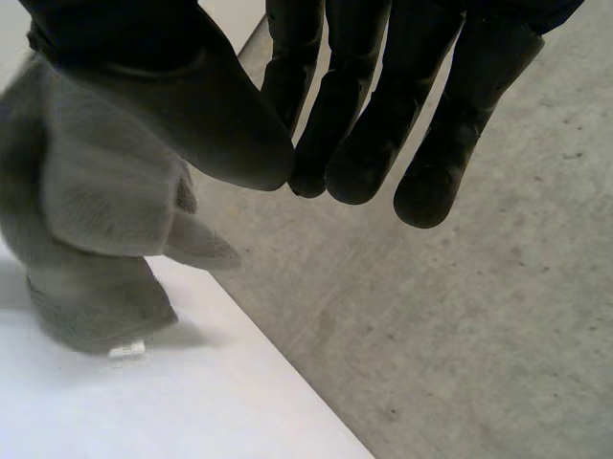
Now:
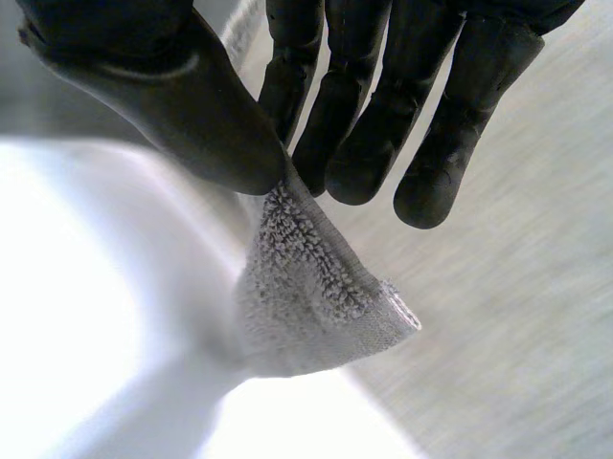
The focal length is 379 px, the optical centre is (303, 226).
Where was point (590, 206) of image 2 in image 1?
out of view
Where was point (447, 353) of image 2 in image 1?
out of view
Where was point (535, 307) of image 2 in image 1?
out of view
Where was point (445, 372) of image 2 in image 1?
out of view
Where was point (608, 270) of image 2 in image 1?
out of view
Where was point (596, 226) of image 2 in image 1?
out of view
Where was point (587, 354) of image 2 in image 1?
out of view
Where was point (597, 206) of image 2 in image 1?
out of view
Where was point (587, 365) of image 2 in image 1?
out of view
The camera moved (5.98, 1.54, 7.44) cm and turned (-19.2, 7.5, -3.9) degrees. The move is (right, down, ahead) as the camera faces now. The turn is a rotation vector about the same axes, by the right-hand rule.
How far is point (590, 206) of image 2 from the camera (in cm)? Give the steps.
Same point in image 1: out of view, so can't triangulate
Depth ≈ 47.8 cm
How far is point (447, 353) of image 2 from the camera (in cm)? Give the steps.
Same point in image 1: out of view, so can't triangulate
Depth ≈ 55.3 cm
